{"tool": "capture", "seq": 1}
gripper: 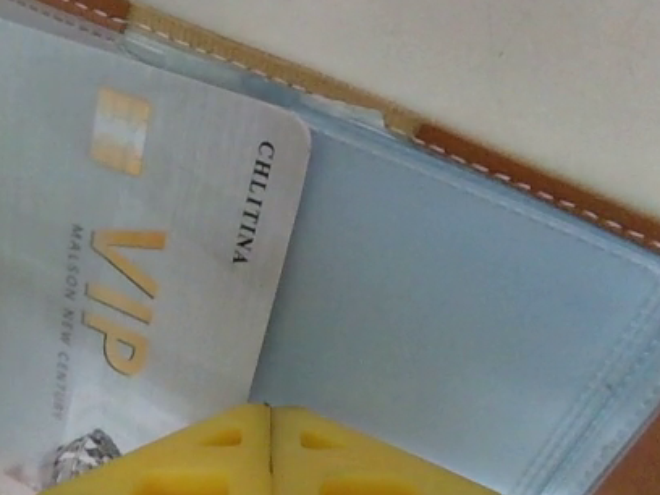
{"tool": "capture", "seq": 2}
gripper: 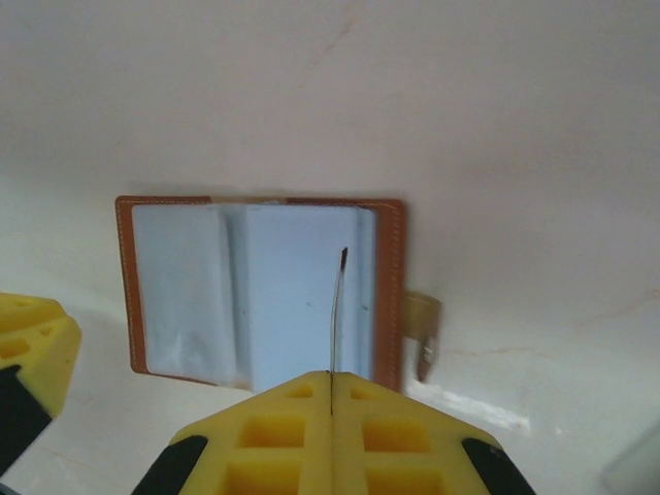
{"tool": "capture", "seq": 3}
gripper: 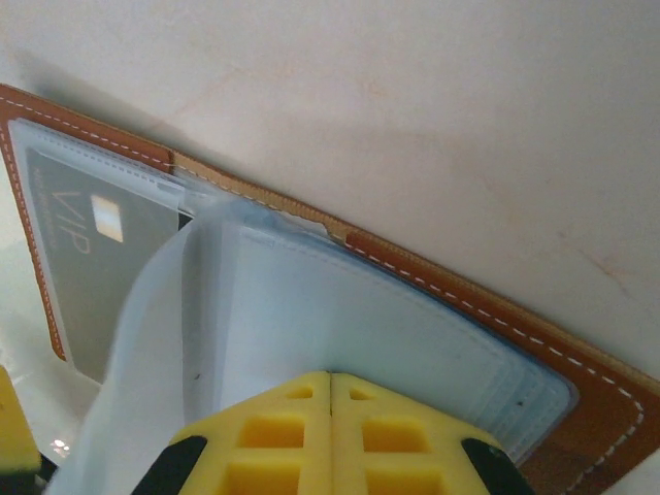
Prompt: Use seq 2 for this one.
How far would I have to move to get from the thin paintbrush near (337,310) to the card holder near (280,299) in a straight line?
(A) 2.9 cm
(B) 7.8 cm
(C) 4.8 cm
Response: (A) 2.9 cm

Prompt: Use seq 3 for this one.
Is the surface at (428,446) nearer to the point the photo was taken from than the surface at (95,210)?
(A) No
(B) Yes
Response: (B) Yes

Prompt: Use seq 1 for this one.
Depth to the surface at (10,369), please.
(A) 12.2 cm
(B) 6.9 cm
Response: (A) 12.2 cm

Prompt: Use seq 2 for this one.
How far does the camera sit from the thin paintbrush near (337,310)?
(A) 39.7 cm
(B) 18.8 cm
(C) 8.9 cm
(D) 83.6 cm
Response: (B) 18.8 cm

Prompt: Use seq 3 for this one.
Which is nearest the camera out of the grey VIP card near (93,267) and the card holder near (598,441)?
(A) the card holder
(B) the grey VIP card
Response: (A) the card holder

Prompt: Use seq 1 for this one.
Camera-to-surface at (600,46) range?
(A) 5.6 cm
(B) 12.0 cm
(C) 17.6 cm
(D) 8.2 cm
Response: (D) 8.2 cm

